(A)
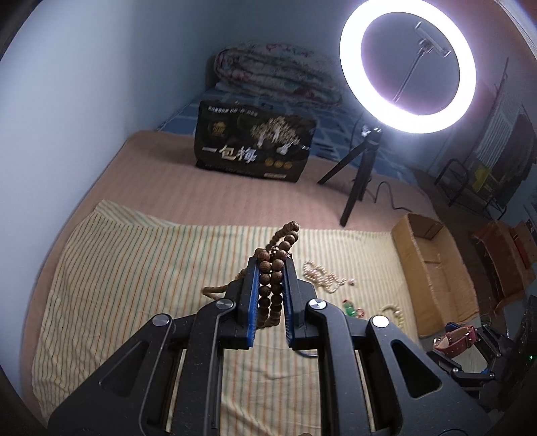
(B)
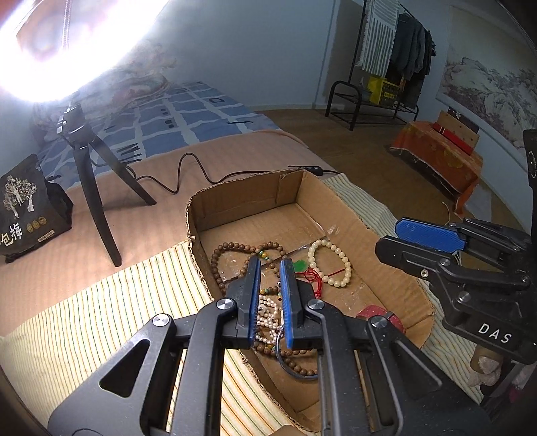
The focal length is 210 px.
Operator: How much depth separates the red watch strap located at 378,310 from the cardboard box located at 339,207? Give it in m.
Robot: 0.090 meters
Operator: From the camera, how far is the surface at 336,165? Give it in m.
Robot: 1.109 meters
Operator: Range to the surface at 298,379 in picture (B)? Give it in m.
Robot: 0.145 meters
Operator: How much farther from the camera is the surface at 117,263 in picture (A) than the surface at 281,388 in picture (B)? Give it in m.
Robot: 0.099 meters
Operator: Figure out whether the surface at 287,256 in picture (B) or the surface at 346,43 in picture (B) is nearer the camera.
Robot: The surface at 287,256 in picture (B)
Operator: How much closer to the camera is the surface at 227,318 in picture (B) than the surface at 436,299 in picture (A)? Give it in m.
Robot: 0.225 meters
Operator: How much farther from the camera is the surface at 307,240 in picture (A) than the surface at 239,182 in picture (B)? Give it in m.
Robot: 0.105 meters
